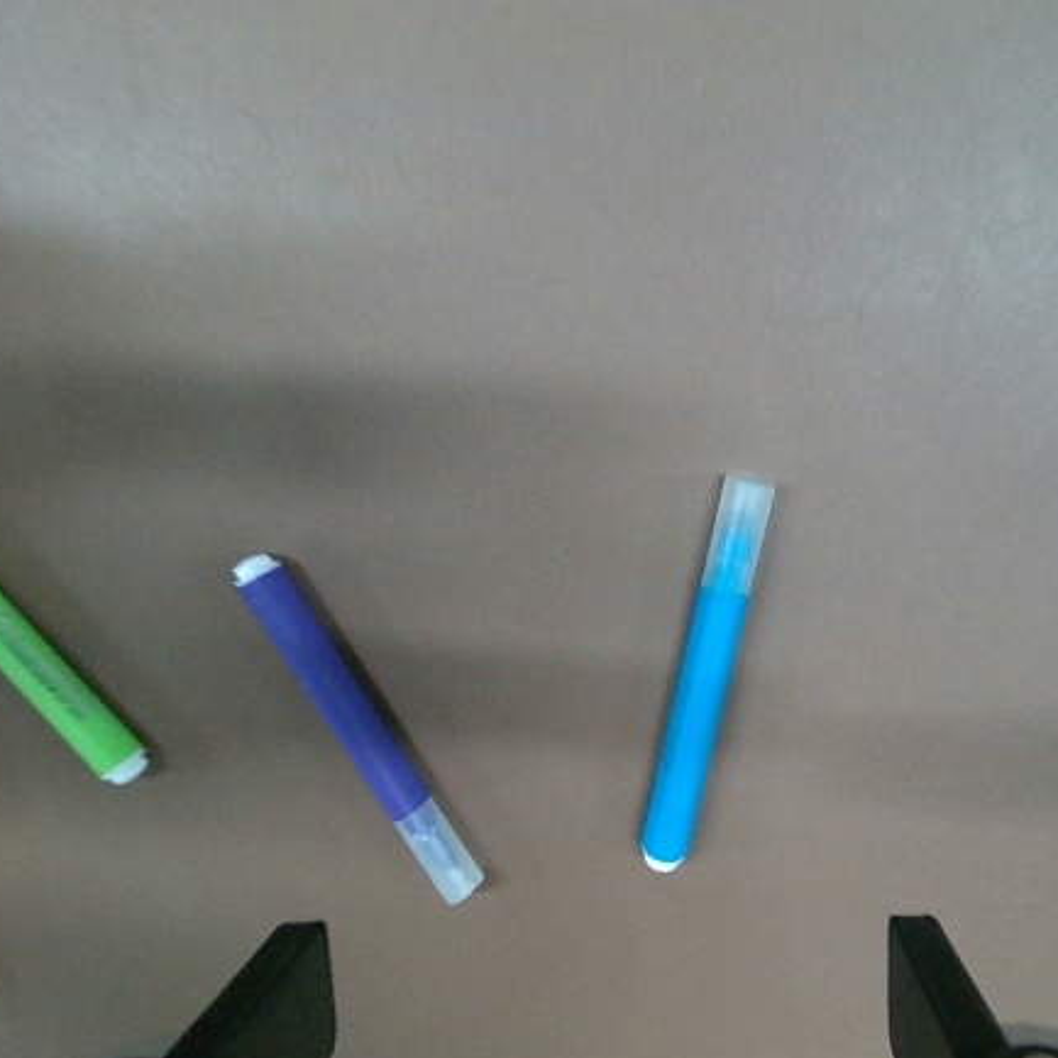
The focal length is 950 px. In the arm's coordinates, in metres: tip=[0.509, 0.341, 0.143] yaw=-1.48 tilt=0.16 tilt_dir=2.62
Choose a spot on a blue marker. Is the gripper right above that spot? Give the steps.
Blue marker: at (707, 680)
Going straight down, the gripper lands at: (675, 668)
Gap right in the picture ≈ 0.011 m
Gap up in the picture ≈ -0.002 m
Picture right, in the arm's axes = (cos(yaw), sin(yaw)) = (cos(-1.48), sin(-1.48)) = (0.091, -0.996)
Picture up, in the arm's axes = (-sin(yaw), cos(yaw)) = (0.996, 0.091)
Move = gap right * picture right + gap up * picture up = 0.011 * (0.091, -0.996) + (-0.002) * (0.996, 0.091) = (-0.001, -0.011) m
Goal = tip + move = (0.509, 0.341) + (-0.001, -0.011) = (0.508, 0.330) m
Distance to move = sqrt((-0.001)^2 + (-0.011)^2) = 0.011 m
Lined up (within 0.02 m)? 0.011 < 0.02, so yes
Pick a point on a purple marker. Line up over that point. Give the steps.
Purple marker: at (357, 726)
Going straight down, the gripper lands at: (675, 668)
Gap right in the picture ≈ -0.102 m
Gap up in the picture ≈ -0.019 m
Picture right, in the arm's axes = (cos(yaw), sin(yaw)) = (cos(-1.48), sin(-1.48)) = (0.091, -0.996)
Picture up, in the arm's axes = (-sin(yaw), cos(yaw)) = (0.996, 0.091)
Move = gap right * picture right + gap up * picture up = -0.102 * (0.091, -0.996) + (-0.019) * (0.996, 0.091) = (-0.028, 0.100) m
Goal = tip + move = (0.509, 0.341) + (-0.028, 0.100) = (0.481, 0.441) m
Distance to move = sqrt((-0.028)^2 + 0.100^2) = 0.104 m
Lined up already (within 0.02 m)? 0.104 >= 0.02, so no
